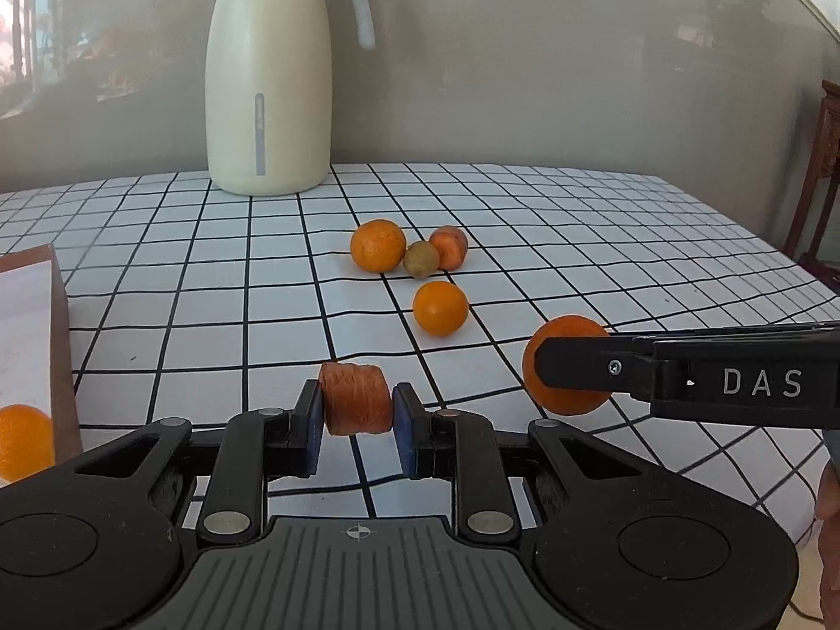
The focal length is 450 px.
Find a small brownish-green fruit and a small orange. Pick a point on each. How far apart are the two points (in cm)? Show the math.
Small brownish-green fruit: pixel (421, 259), depth ≈ 29.7 cm
Small orange: pixel (18, 442), depth ≈ 12.8 cm
Offset across the image ≈ 18.8 cm
Depth offset = 29.7 - 12.8 = 16.9 cm
Straight-line distance = sqrt(offset across the image^2 + depth offset^2) = sqrt(18.8^2 + 16.9^2) = 25.3 cm
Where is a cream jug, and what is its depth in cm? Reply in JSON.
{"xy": [268, 68], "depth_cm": 36.8}
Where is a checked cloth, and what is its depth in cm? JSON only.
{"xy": [600, 230], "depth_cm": 40.9}
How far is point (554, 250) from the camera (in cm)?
36.1
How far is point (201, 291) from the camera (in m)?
0.283
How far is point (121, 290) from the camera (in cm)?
27.8
